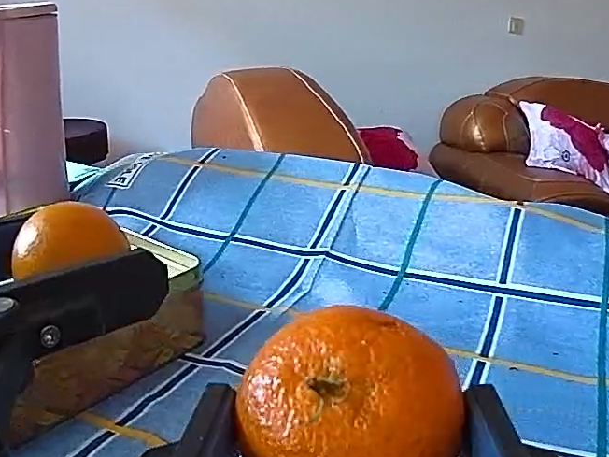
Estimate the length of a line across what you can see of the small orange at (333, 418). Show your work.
Actual span ≈ 4.4 cm
Endpoints: (236, 418), (463, 418)
Span in pixels = 463 - 236 = 227 px
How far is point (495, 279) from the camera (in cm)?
41.9
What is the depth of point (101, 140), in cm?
207.3
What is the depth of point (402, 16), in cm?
261.6
